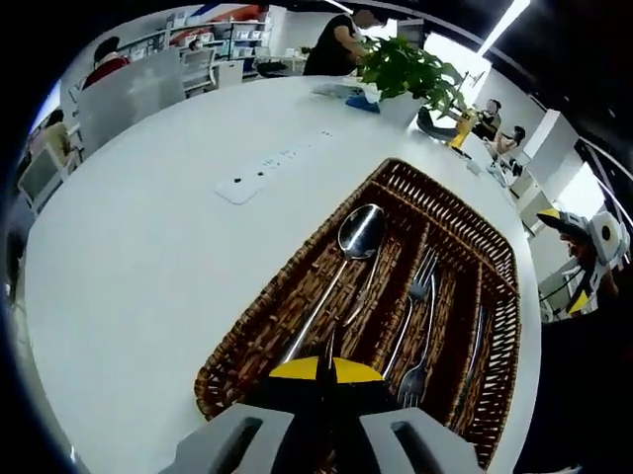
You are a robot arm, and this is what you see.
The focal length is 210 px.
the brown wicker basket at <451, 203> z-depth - 10.8 inches
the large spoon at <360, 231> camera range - 8.6 inches
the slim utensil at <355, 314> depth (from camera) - 7.2 inches
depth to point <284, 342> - 6.2 inches
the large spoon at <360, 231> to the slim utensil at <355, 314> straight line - 3.4 inches
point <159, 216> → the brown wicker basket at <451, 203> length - 16.1 inches
